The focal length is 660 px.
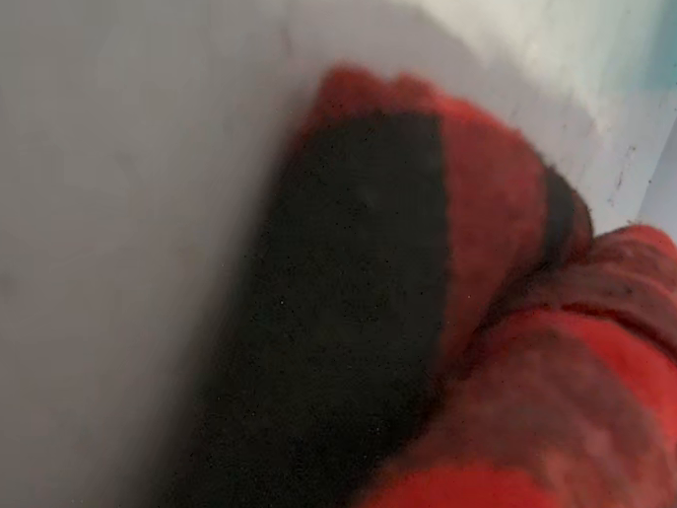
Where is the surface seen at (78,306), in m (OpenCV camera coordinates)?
(-0.014, 0.003, 0.038)

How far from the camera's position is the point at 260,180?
0.048m

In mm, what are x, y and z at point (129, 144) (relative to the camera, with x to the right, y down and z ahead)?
(-11, -5, 37)

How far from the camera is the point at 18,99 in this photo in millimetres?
31

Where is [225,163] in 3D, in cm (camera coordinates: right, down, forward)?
(-0.7, -0.5, 4.4)

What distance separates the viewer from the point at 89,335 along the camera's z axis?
3.9 cm

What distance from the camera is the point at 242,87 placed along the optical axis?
43mm

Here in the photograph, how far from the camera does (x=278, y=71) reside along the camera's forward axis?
0.148 ft

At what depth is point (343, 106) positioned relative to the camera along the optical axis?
0.055 m

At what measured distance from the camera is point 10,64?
0.030 meters

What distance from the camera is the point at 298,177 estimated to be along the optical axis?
0.166 feet

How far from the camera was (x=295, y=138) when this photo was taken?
5.0 cm
